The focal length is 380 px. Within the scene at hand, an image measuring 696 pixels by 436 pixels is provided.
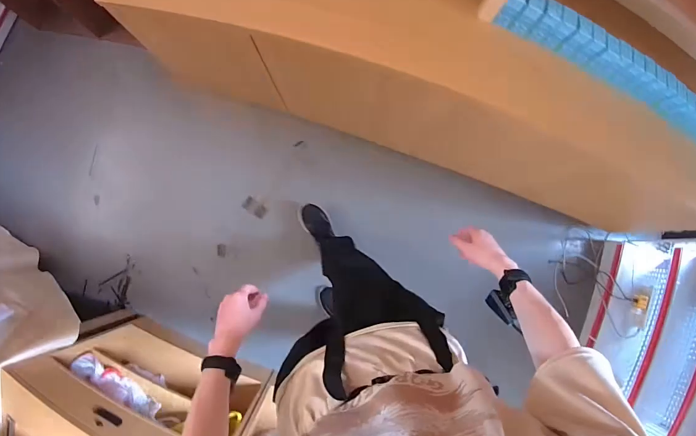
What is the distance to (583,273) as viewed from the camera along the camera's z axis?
4.724 feet

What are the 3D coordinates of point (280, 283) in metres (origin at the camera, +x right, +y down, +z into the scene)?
(-0.270, 0.268, 1.509)

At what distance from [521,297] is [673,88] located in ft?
2.159

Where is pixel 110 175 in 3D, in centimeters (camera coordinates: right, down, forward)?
(-104.8, -16.7, 144.3)

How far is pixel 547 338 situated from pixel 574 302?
1266 millimetres

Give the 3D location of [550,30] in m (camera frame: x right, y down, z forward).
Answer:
(0.444, -0.391, 0.665)

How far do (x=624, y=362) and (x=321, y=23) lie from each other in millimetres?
1787

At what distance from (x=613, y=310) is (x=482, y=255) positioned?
116.4cm

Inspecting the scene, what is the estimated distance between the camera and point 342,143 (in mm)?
1327

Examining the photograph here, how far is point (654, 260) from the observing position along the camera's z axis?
1.311m

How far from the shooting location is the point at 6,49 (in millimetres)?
1466

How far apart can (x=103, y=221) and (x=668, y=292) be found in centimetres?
232.6

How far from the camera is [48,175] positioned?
1.473 meters

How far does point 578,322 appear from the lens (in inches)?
56.73

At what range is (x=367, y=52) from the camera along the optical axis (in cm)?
84.7

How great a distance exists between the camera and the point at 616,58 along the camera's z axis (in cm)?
63.9

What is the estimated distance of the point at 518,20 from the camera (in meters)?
0.684
